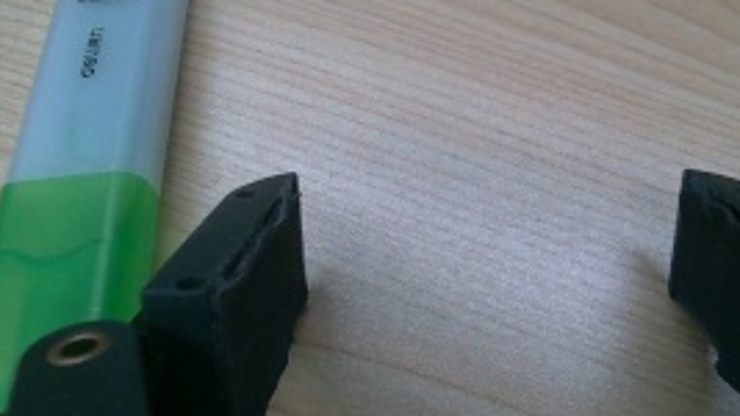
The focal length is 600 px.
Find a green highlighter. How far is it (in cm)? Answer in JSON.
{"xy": [65, 273], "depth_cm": 9.3}
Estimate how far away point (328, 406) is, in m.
0.10
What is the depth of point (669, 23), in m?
0.14
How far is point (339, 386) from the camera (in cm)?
10.0
